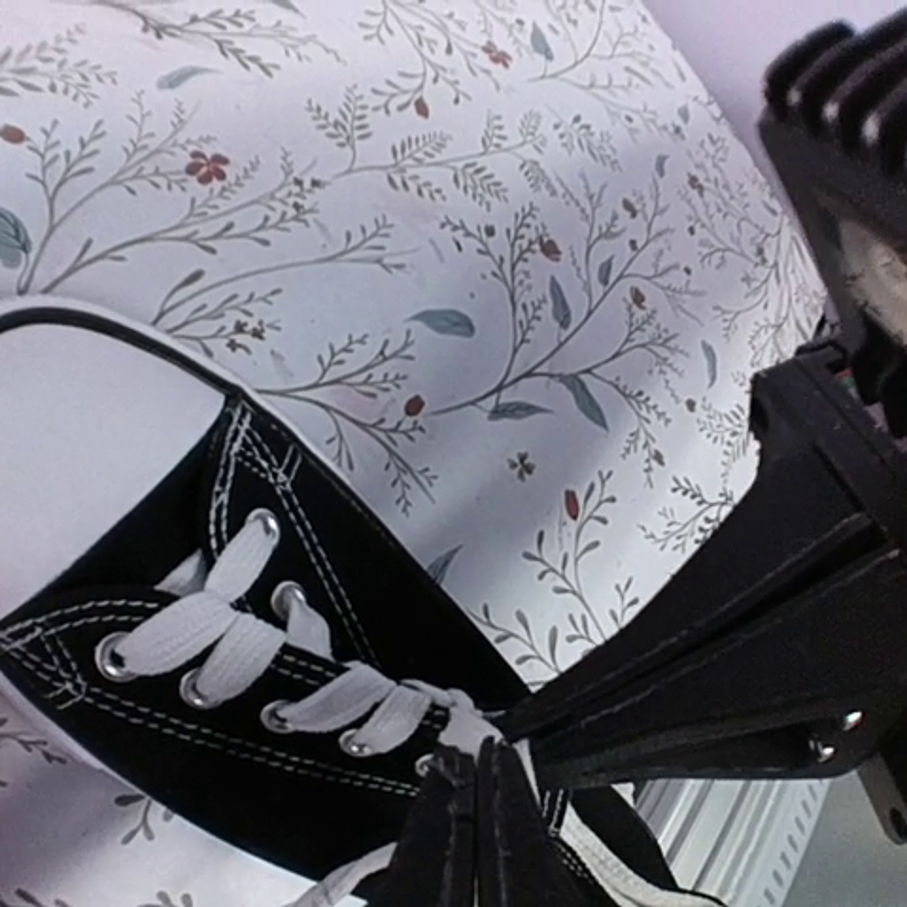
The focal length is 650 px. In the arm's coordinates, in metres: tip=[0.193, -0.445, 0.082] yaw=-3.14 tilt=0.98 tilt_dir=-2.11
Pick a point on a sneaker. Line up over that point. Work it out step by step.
Sneaker: pixel (142, 552)
Where the gripper would land: (380, 749)
Offset right in the picture ≈ -0.048 m
Offset up in the picture ≈ 0.035 m
Picture right, in the arm's axes = (cos(yaw), sin(yaw)) = (cos(-3.14), sin(-3.14)) = (-1.000, -0.002)
Picture up, in the arm's axes = (-sin(yaw), cos(yaw)) = (0.002, -1.000)
Move = offset right · picture right + offset up · picture up = -0.048 · (-1.000, -0.002) + 0.035 · (0.002, -1.000) = (0.048, -0.035) m
Goal = tip + move = (0.193, -0.445) + (0.048, -0.035) = (0.241, -0.480) m
Length of the move = √(0.048² + (-0.035)²) = 0.059 m
Already lined up (within 0.02 m)? 0.059 ≥ 0.02, so no
